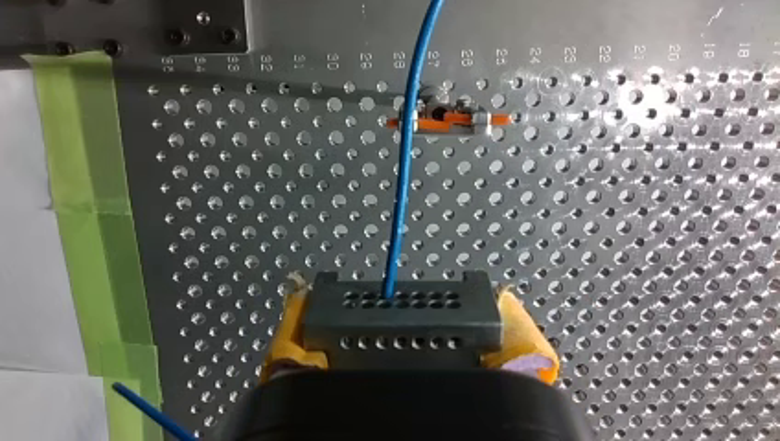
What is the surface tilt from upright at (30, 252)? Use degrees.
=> 89
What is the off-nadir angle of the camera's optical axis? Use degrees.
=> 14
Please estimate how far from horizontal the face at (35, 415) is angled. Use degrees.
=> 3
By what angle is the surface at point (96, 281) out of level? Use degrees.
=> 0
